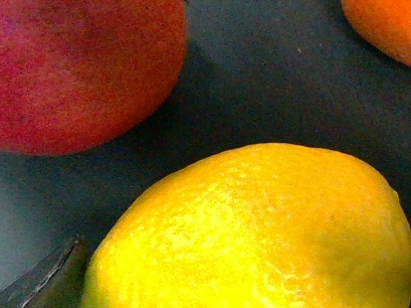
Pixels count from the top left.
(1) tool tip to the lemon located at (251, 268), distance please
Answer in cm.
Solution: About 2.2 centimetres.
